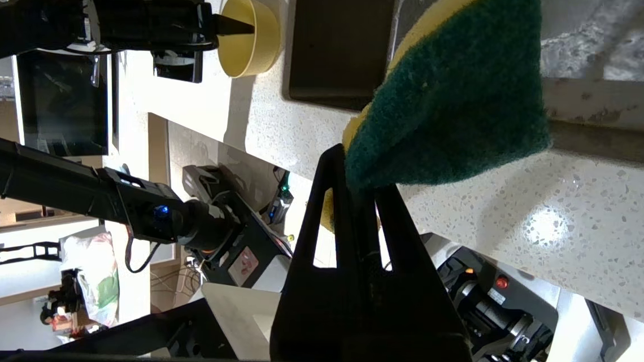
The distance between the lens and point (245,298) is 0.393 metres.
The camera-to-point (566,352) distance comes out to 0.819 metres.
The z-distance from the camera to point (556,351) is 0.835 metres.
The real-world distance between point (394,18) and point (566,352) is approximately 0.812 metres.
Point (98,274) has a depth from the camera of 1.496 metres.
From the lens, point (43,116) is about 1.139 metres away.
